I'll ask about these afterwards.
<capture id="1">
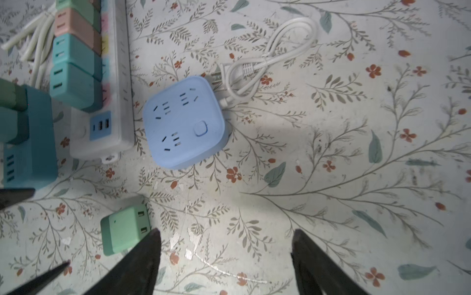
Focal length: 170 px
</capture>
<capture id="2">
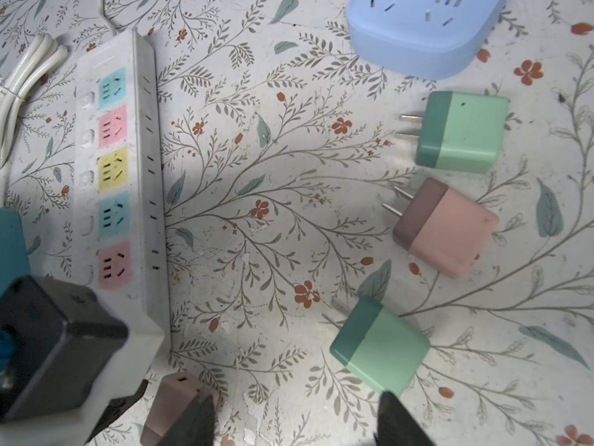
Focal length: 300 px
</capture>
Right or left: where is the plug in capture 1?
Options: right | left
left
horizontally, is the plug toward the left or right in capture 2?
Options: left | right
right
